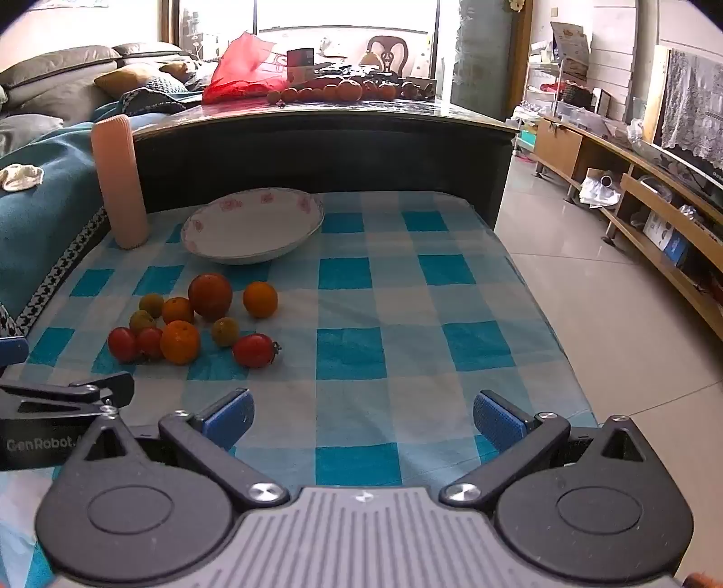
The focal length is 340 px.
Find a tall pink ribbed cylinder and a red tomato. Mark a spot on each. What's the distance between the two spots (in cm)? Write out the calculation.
Tall pink ribbed cylinder: at (111, 137), depth ~ 27.3 cm
Red tomato: at (254, 350), depth ~ 24.0 cm
Difference across the image ~ 32.0 cm
Depth difference = 27.3 - 24.0 = 3.3 cm
Straight-line distance = sqrt(difference across the image**2 + depth difference**2) = sqrt(32.0**2 + 3.3**2) = 32.2 cm
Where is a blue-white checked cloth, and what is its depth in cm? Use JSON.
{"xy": [407, 311], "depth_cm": 30.2}
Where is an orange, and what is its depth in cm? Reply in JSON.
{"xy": [179, 339], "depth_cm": 23.3}
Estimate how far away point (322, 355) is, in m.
0.26
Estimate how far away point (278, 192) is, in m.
0.43
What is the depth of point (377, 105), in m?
0.45
